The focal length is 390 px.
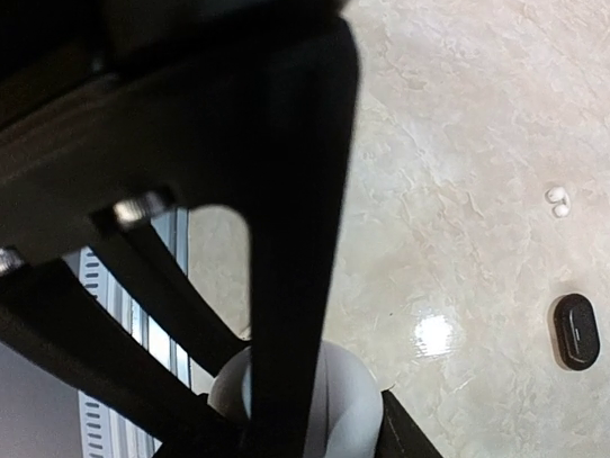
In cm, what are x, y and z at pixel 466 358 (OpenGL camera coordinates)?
(13.4, -10.7, -28.7)

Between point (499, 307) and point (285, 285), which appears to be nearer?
point (285, 285)

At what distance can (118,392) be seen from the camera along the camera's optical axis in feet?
0.171

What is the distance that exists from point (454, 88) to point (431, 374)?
0.274 meters

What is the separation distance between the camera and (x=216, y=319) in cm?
9.1

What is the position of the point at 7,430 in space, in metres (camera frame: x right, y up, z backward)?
(-0.347, -0.244, -0.315)

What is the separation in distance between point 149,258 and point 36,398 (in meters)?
0.396

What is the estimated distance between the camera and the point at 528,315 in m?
0.288

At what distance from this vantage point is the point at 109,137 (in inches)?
1.09

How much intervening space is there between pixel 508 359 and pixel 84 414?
399 mm

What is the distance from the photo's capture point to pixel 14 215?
0.030 m

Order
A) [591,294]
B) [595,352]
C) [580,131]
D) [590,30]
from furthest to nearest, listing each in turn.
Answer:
[590,30], [580,131], [591,294], [595,352]

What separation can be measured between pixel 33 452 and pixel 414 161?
0.513 m

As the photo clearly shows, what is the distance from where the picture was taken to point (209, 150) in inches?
1.18

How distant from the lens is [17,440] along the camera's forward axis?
1.017ft

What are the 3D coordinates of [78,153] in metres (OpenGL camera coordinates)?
(-0.019, 0.006, -0.028)

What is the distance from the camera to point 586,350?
0.251 meters

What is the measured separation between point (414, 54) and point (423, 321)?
272 millimetres

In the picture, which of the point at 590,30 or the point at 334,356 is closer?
the point at 334,356

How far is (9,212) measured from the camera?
3.0 centimetres

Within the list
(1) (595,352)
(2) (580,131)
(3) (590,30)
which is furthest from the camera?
(3) (590,30)

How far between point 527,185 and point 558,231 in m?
0.053

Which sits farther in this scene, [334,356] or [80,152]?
[334,356]
